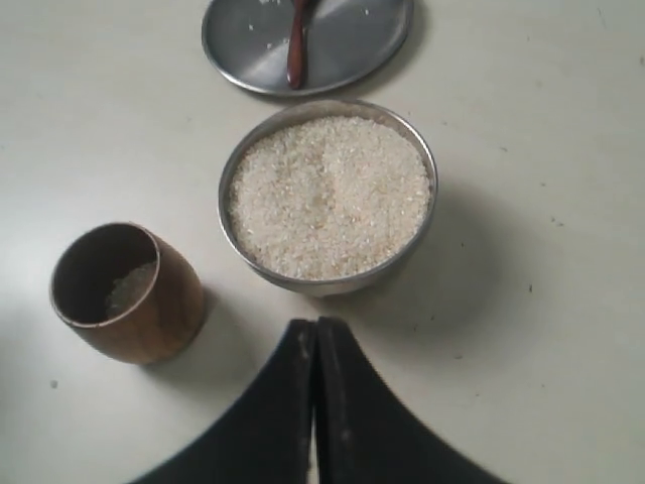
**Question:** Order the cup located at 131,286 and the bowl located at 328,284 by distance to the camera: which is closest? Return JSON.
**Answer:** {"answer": "bowl"}

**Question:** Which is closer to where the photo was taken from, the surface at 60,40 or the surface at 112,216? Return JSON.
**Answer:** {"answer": "surface at 112,216"}

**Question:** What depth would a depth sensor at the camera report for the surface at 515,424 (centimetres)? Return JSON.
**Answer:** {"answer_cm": 28.4}

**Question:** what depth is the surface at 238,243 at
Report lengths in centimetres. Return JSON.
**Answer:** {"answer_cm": 30.3}

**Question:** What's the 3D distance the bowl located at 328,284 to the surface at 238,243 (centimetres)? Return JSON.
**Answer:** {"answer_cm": 6.6}

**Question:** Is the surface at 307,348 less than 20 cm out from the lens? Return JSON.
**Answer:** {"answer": true}

